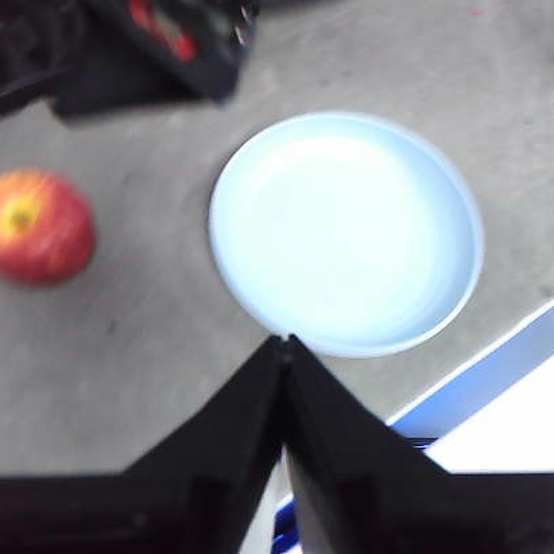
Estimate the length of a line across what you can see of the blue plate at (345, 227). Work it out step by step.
Physical size ≈ 19.7 cm
Edges: (219, 181), (473, 286)
Size in pixels = √((473 - 219)² + (286 - 181)²) = 275 px
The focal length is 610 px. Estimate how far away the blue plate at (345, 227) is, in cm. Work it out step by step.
Distance from the camera = focal length × physical size / size in pixels = 610 × 19.7 / 275 = 43.7 cm
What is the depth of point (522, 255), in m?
0.471
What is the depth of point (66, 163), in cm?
46.7
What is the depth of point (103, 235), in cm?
44.3
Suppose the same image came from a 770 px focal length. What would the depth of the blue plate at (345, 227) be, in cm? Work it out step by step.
Distance from the camera = focal length × physical size / size in pixels = 770 × 19.7 / 275 = 55.2 cm
